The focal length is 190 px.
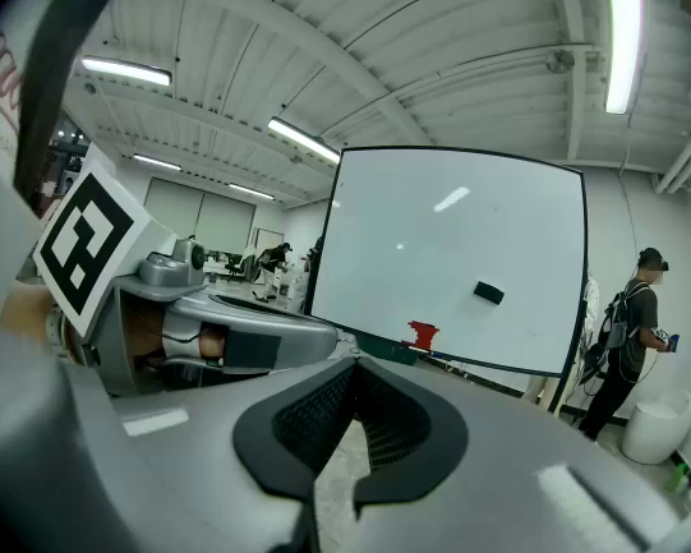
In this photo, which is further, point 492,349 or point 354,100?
point 354,100

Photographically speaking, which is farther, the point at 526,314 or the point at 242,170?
the point at 242,170

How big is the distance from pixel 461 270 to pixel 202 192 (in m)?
5.332

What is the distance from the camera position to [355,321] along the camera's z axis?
75.5 centimetres

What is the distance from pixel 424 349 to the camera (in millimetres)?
640

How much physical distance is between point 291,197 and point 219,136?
1.954 metres

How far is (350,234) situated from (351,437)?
1.201 meters

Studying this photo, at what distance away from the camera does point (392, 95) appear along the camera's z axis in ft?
4.024

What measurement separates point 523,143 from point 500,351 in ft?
7.256

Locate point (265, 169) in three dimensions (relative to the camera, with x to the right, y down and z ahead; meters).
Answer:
(-1.581, -2.051, 3.319)

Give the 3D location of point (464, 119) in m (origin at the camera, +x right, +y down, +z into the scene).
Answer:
(1.114, -1.522, 1.330)

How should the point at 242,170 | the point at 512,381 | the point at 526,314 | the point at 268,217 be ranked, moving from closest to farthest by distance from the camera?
the point at 526,314, the point at 512,381, the point at 242,170, the point at 268,217

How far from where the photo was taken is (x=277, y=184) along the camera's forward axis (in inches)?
149.01

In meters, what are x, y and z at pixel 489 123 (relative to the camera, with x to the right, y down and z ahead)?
(1.339, -1.464, 1.230)

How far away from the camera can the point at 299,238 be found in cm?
408.6

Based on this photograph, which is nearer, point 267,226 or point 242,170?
point 242,170

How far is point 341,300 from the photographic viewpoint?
78.2 centimetres

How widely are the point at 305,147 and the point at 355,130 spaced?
0.819 m

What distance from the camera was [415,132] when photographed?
5.459 feet

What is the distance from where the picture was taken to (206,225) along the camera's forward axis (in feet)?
13.213

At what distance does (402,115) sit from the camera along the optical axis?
1.494 metres

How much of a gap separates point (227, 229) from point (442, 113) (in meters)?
4.848

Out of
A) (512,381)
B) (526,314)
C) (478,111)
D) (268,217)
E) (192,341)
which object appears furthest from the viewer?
(268,217)
